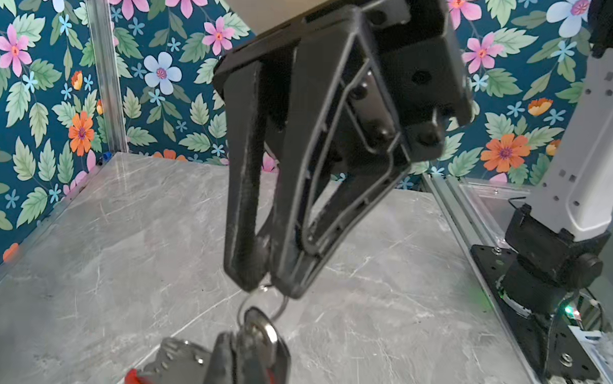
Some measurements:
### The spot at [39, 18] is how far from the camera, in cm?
47.0

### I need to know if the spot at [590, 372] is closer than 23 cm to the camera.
no

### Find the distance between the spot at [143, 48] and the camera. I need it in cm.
66.1

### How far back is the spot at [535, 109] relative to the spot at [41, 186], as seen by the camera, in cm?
23.3

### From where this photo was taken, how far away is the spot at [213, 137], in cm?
77.9

